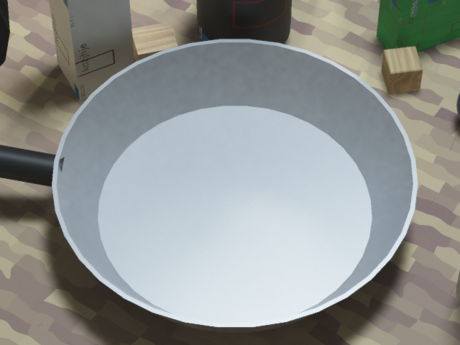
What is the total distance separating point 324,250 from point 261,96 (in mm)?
135

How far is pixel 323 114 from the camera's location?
1057 millimetres

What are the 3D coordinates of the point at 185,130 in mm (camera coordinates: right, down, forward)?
(-31, -30, 1062)

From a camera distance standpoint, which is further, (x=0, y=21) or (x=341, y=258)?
(x=341, y=258)

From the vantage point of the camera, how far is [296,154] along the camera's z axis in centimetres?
104.8

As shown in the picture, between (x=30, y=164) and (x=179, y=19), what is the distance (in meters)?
0.205

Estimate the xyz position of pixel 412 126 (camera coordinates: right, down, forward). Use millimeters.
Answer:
(130, -33, 1069)

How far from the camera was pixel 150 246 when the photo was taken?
1.000 metres

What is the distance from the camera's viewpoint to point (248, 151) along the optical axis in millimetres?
1050

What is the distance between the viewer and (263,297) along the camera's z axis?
38.38 inches

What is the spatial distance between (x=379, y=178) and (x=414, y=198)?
0.052 m

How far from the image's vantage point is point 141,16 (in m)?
1.137

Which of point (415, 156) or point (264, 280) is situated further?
point (415, 156)

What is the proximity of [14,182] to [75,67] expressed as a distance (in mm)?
93

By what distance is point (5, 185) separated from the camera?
1.038m

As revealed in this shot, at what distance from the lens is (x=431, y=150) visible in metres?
1.055

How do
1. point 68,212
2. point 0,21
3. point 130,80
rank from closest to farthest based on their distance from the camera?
point 0,21 → point 68,212 → point 130,80
